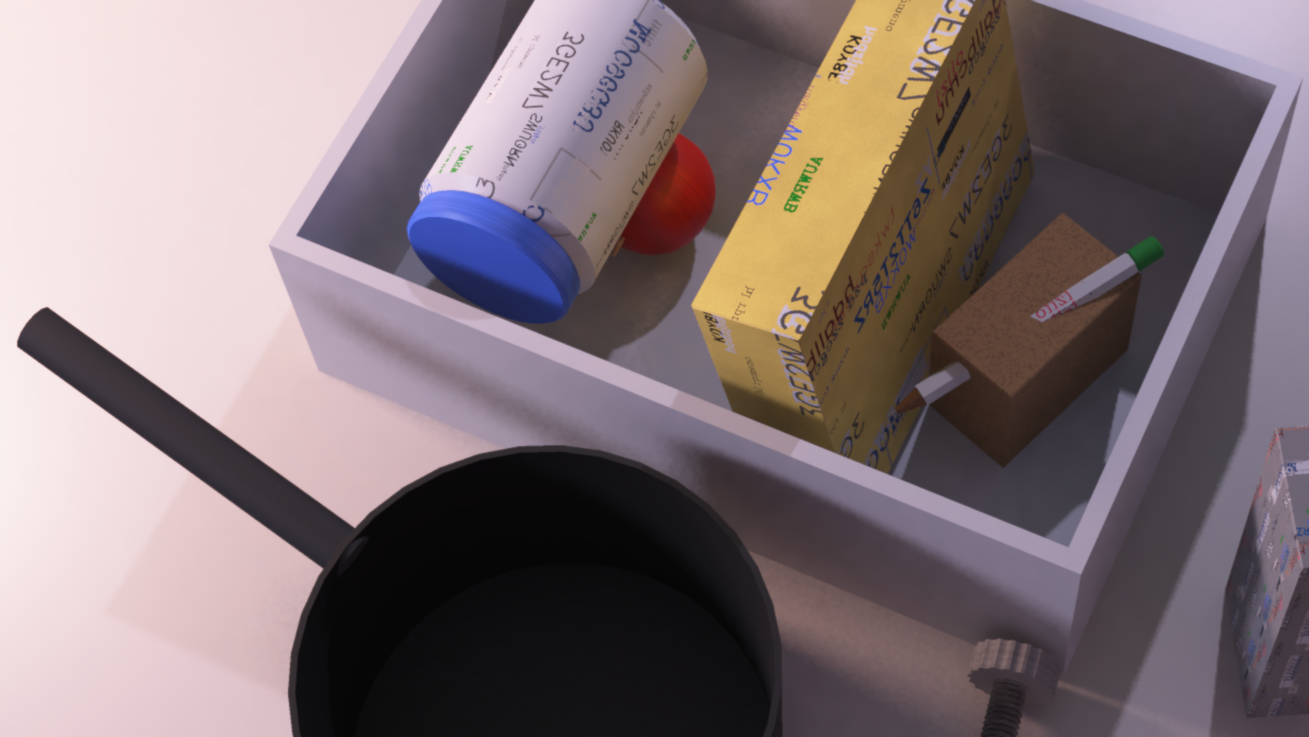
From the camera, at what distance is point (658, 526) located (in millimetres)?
1138

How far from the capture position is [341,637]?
44.26 inches

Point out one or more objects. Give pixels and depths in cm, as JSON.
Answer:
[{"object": "box", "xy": [870, 224], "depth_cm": 109.2}, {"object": "jar", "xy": [556, 153], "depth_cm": 113.4}]

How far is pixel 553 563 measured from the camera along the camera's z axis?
1201mm

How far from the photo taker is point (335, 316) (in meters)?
1.192

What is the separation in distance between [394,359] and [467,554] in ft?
0.324

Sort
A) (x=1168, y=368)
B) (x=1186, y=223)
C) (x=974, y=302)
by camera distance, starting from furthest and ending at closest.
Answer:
(x=1186, y=223) > (x=974, y=302) > (x=1168, y=368)

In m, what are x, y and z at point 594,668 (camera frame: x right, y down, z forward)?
(-0.027, 0.134, 1.177)

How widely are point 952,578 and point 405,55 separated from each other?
342 mm

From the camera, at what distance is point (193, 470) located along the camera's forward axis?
110.6cm

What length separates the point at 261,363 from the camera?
1.266 meters

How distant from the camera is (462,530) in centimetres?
115.2

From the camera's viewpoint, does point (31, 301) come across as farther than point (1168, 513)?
Yes

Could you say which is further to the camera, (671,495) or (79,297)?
(79,297)

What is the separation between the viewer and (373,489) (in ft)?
4.036

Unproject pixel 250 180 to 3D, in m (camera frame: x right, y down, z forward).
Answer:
(-0.202, -0.094, 1.314)

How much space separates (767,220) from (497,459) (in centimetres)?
15.1

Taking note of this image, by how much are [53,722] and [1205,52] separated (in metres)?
0.596
